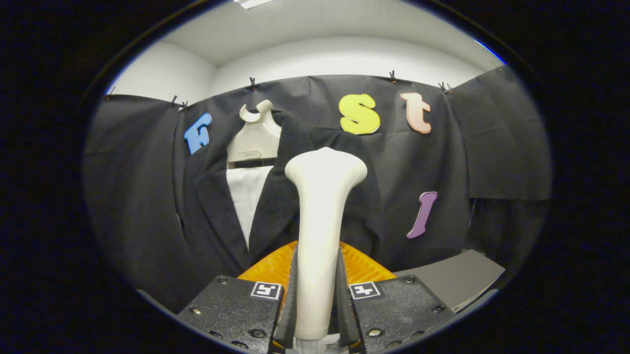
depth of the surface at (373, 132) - 0.68m.
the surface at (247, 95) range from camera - 0.71m.
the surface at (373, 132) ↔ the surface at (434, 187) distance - 0.46m.
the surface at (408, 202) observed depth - 0.67m.
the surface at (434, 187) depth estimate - 0.66m.
